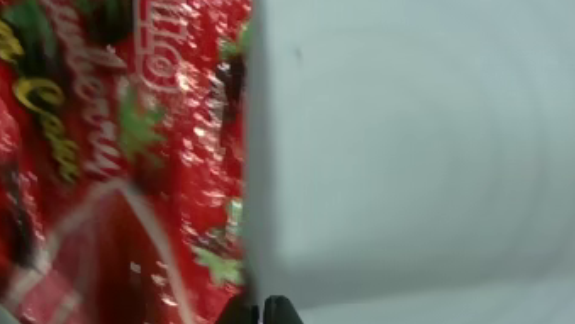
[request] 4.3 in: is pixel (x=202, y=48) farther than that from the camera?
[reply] Nope.
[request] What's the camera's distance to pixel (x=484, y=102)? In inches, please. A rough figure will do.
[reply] 4 in.
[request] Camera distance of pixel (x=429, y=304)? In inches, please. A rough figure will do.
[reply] 4 in.
